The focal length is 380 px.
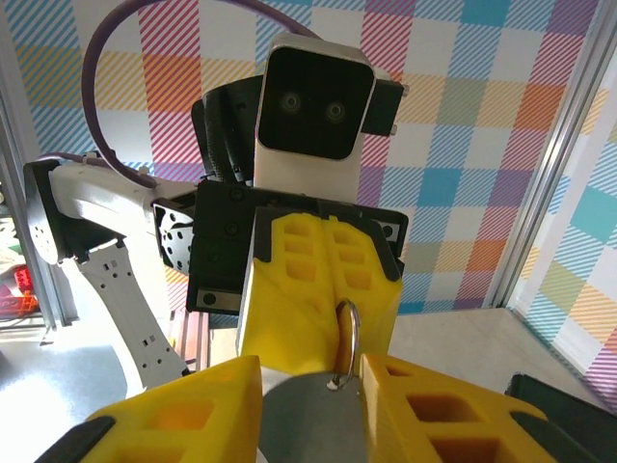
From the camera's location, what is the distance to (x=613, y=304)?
2.315 feet

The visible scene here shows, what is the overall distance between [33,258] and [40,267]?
0.071ft

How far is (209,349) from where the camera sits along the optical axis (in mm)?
744

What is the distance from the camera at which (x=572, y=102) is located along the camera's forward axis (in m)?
0.753

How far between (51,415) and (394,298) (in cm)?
68.7

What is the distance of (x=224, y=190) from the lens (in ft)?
0.533

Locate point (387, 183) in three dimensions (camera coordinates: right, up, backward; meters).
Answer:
(0.169, 0.100, -0.773)

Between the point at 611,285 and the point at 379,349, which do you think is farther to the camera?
the point at 611,285

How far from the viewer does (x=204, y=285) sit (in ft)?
0.576

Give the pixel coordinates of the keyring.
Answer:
(354, 331)

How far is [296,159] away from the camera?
0.172 metres

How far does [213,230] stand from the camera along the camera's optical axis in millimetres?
166

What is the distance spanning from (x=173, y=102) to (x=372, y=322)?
2.018 ft

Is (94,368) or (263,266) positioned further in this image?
(94,368)

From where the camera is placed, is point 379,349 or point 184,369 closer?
point 379,349

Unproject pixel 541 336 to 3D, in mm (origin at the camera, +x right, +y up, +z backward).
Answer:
(548, -238, -866)

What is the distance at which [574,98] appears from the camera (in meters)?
0.751

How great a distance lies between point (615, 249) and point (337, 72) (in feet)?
2.632
